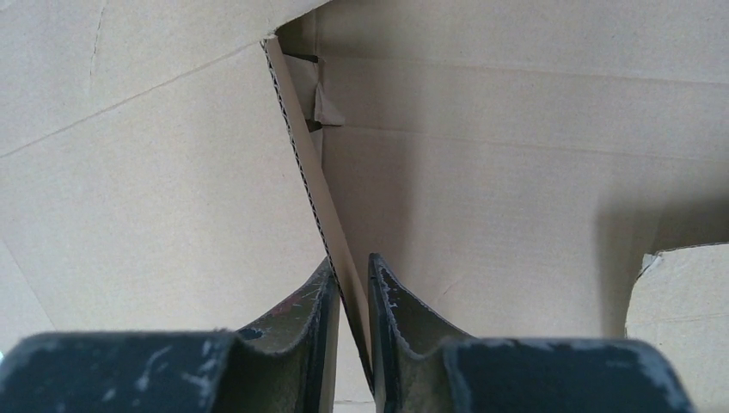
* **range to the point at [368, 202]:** 7 in
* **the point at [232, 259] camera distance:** 7 in
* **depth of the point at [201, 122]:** 7 in
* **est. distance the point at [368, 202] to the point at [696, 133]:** 5 in
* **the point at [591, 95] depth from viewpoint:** 6 in
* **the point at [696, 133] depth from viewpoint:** 6 in
